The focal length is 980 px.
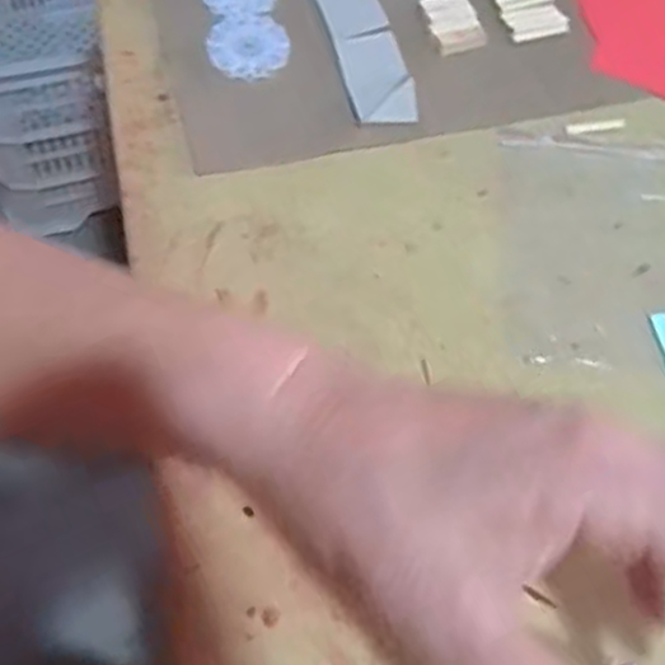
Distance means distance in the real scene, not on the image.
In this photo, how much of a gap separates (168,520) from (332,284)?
0.118 m

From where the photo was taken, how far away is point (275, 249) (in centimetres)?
41.8

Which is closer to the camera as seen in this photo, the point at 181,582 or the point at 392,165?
the point at 181,582

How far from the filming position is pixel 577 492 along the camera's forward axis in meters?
0.238

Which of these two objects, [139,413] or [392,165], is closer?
[139,413]

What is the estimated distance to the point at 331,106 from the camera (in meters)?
0.451

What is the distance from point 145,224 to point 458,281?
5.37 inches

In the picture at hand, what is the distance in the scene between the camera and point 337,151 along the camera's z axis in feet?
1.452

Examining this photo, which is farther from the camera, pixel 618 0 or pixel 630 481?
pixel 618 0

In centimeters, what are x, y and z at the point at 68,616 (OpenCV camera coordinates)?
(-27.6, 29.0, 105.9)

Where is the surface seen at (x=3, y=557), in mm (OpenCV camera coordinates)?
(-356, 239, 1089)

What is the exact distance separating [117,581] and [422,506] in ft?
2.922

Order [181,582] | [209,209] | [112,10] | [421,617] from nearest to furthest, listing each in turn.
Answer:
1. [421,617]
2. [181,582]
3. [209,209]
4. [112,10]

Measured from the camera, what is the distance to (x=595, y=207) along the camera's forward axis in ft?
1.445

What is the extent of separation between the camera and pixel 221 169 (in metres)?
0.434

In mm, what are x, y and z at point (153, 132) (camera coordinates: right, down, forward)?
(-83, -93, 443)

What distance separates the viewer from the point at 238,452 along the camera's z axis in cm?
26.4

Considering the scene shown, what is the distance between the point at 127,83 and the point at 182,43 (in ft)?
0.115

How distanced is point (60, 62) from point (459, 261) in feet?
2.394

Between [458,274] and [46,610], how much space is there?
797mm

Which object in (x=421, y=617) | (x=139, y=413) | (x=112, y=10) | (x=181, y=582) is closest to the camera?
(x=421, y=617)

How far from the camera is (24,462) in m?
1.131

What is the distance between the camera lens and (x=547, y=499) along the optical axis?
239mm
